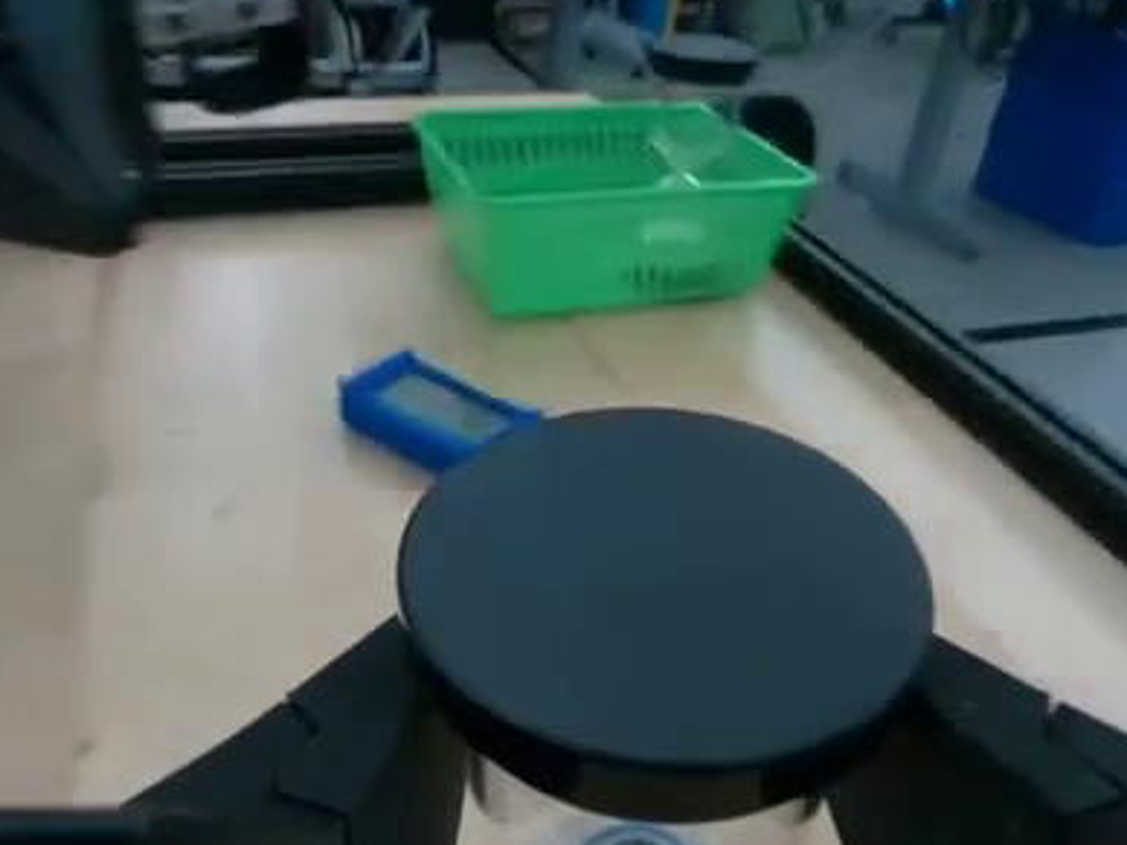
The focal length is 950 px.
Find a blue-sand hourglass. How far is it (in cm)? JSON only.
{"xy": [663, 585], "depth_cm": 8.3}
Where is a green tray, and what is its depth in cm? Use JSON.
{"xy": [617, 204], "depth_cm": 36.9}
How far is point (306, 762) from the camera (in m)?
0.065
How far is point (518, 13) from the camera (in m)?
3.261
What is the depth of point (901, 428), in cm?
34.7
